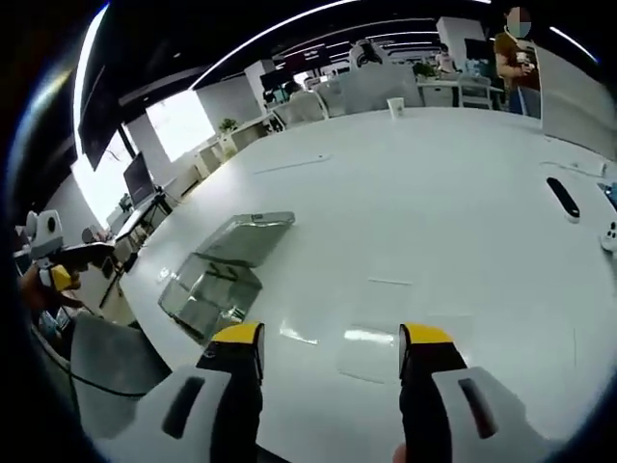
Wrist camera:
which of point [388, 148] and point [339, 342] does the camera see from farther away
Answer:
Point [388, 148] is further away.
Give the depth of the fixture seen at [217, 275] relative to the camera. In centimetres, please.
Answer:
About 31.1 cm.
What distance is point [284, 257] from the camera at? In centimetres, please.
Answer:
About 29.8 cm from the camera.
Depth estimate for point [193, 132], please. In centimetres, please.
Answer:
The camera is 390.6 cm from point [193, 132].
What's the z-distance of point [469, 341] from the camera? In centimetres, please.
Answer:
Roughly 13.3 cm from the viewpoint.
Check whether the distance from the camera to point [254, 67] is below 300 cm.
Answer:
No.
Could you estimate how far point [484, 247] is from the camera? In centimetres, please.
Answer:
19.5 cm or so.
